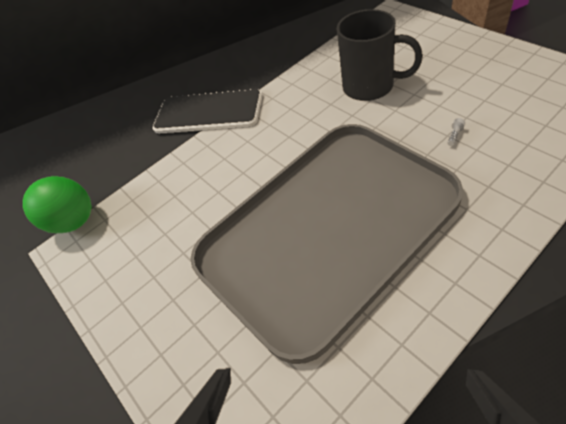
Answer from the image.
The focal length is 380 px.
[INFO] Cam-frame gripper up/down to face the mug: Up
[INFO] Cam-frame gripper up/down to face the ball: Up
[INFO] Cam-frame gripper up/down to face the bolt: Up
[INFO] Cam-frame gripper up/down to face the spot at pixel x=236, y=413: Down
